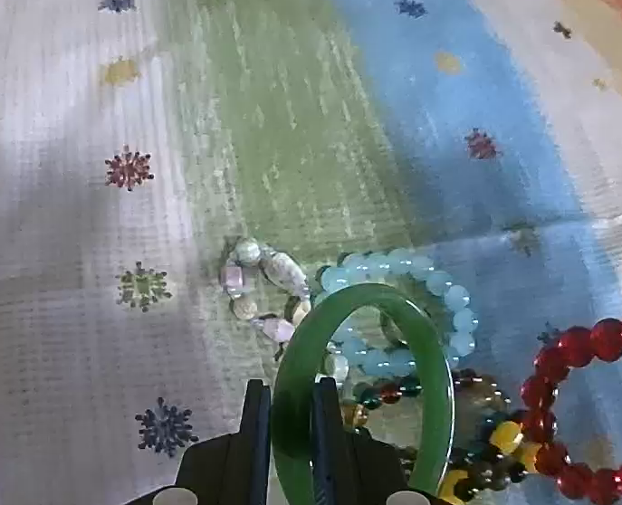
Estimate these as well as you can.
Range to the spot at pixel [554, 93]? (Unit: centimetres)
Answer:
34.6cm
Give the depth of the spot at pixel [170, 369] relative to the camera. (Unit: centimetres)
Answer:
20.6cm
Is the spot at pixel [235, 257] or the spot at pixel [544, 60] the nearer one?
Answer:
the spot at pixel [235, 257]
Let me know the depth of the spot at pixel [536, 230]. (Unit: centimetres)
Answer:
28.5cm
